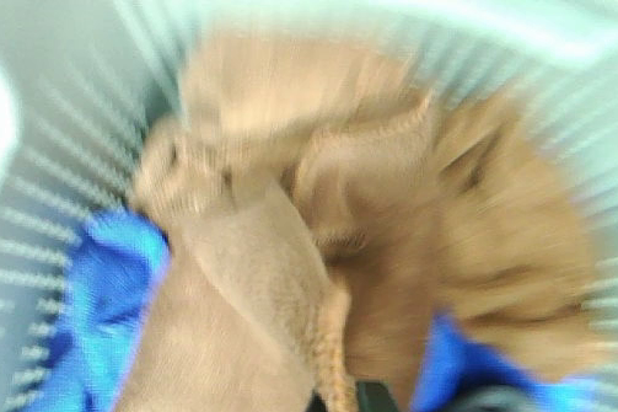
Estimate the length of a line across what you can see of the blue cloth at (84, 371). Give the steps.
Actual size ≈ 3.7 cm
Opposite edges: (49, 359), (121, 384)
Apparent size = √((121 − 49)² + (384 − 359)²) = 76 px
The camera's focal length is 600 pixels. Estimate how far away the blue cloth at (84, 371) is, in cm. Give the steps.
Depth = focal length × actual size ÷ apparent size = 600 × 3.7 ÷ 76 = 29.2 cm
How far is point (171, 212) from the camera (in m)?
0.296
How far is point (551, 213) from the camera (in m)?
0.320
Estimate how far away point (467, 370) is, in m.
0.325
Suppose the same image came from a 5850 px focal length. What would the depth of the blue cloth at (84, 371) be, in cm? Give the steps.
Depth = focal length × actual size ÷ apparent size = 5850 × 3.7 ÷ 76 = 284.8 cm
